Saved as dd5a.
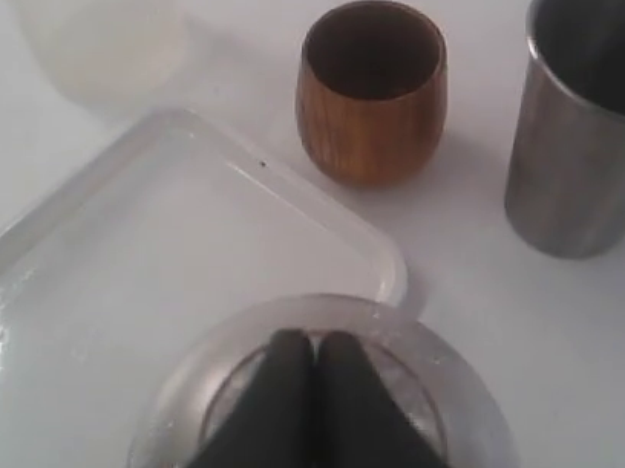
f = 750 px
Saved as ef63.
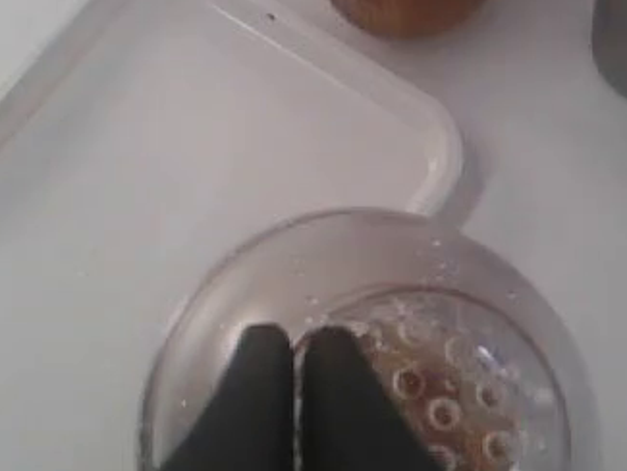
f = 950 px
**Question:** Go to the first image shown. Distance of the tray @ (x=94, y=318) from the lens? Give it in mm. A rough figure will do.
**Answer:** 372 millimetres.

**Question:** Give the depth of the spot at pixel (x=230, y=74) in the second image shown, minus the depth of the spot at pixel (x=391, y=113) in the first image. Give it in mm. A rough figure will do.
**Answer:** 53 millimetres.

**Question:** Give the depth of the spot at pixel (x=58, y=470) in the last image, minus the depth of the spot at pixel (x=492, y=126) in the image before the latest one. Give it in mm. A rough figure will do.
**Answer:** -65 millimetres.

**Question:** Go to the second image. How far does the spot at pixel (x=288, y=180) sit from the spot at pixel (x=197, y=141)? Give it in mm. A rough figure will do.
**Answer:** 41 millimetres.

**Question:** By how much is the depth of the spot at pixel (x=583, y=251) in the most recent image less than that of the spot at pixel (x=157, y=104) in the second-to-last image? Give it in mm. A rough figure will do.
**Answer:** 73 millimetres.

